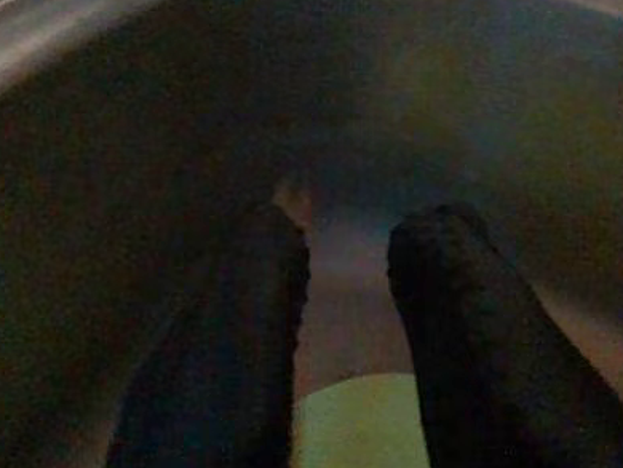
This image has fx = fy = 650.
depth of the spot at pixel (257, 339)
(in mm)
approx. 67 mm
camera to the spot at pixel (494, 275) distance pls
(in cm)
approx. 7.7 cm
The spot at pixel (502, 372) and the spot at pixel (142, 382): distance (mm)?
approx. 36 mm
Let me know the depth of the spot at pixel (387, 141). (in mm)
approx. 291 mm
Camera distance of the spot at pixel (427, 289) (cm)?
approx. 8.2 cm
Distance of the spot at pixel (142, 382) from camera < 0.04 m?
no
